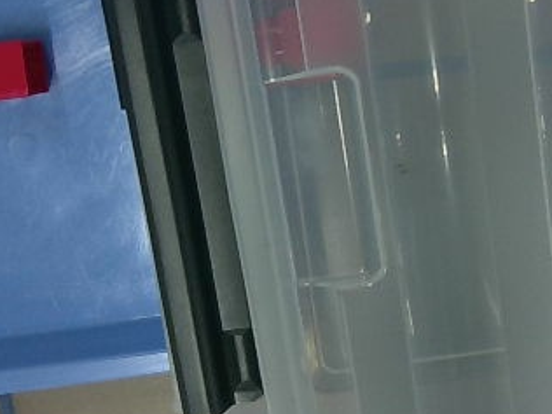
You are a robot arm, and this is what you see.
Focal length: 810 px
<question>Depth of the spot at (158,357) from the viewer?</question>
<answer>Somewhere near 485 mm.</answer>
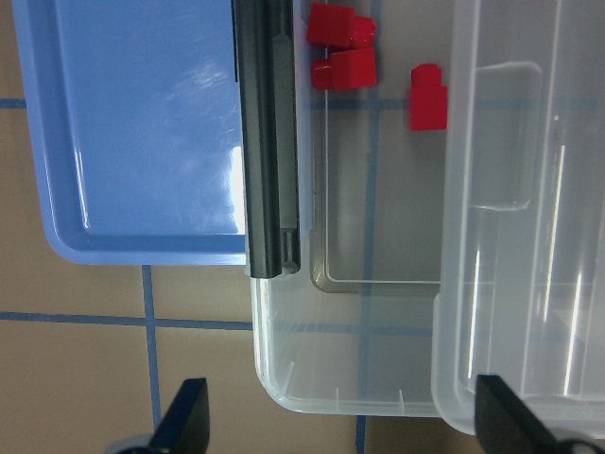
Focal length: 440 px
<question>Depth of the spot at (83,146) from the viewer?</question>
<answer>Somewhere near 454 mm.</answer>
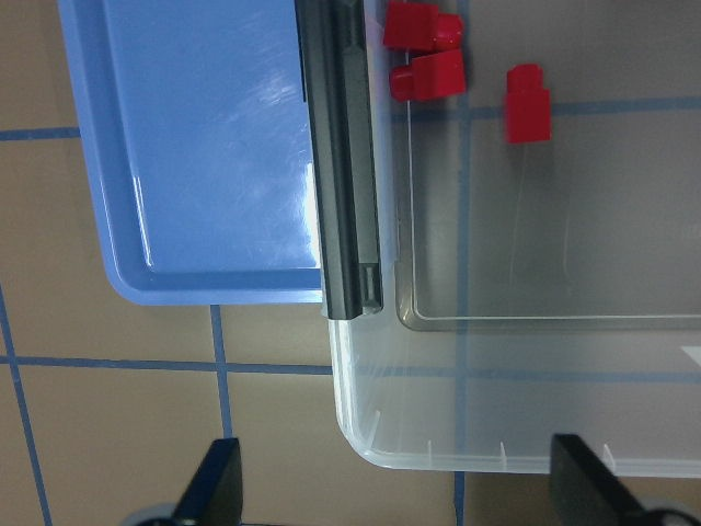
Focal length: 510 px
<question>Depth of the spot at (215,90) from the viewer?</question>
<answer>Somewhere near 449 mm.</answer>
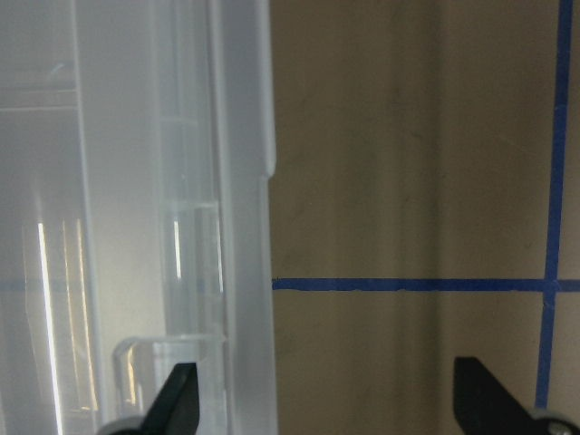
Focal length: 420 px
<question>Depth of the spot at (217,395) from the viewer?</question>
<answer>Somewhere near 193 mm.</answer>
